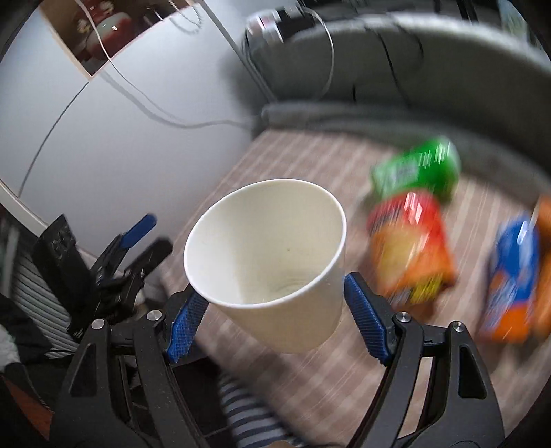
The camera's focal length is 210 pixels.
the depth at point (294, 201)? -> 117mm.
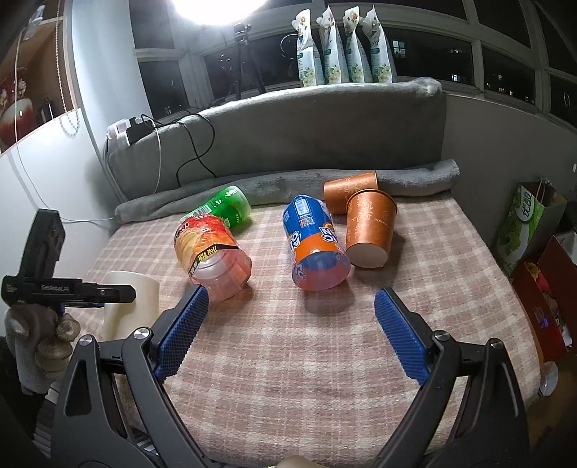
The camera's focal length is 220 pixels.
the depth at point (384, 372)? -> 157mm.
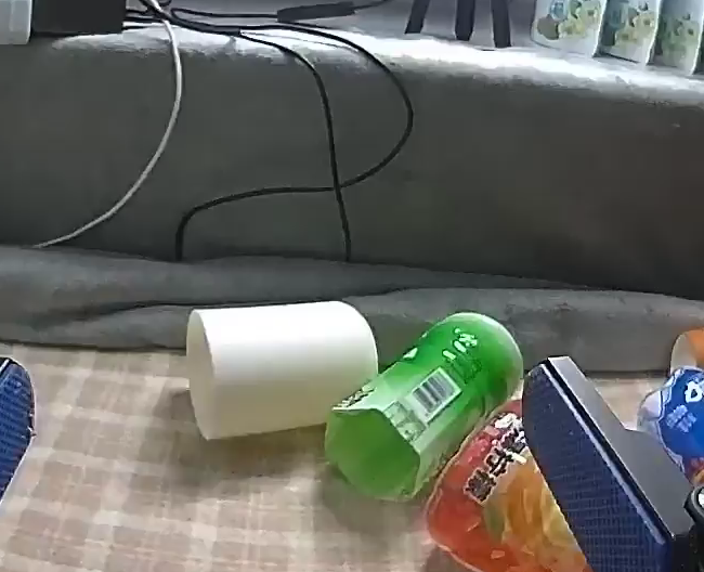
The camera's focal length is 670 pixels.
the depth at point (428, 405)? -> 334mm.
